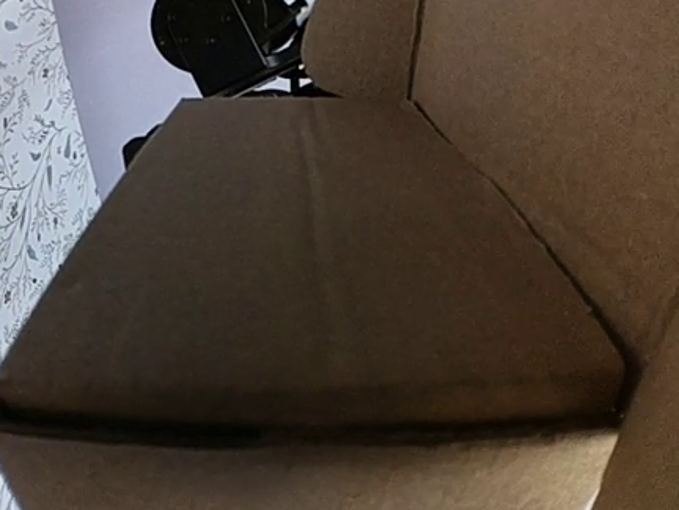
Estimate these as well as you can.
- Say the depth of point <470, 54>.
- around 8.8 cm
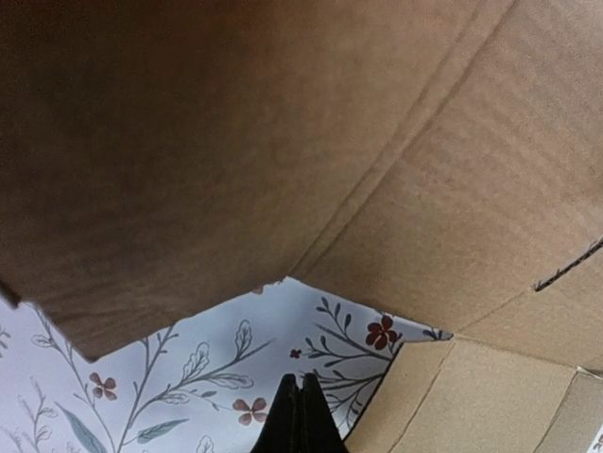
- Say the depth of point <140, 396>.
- around 10.6 cm
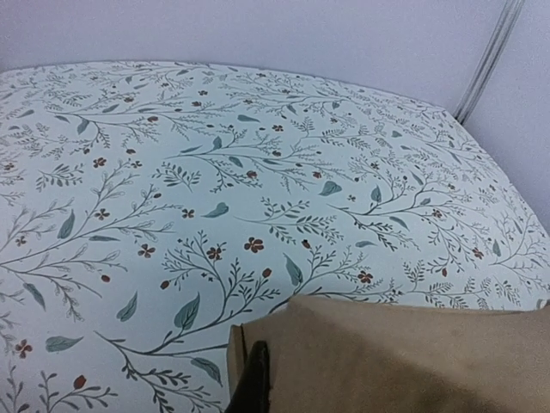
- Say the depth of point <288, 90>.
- around 49.5 cm
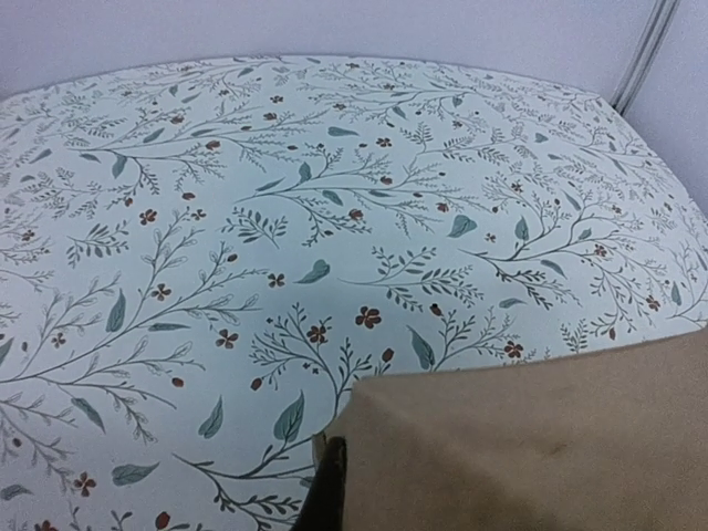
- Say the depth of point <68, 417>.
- around 17.8 cm
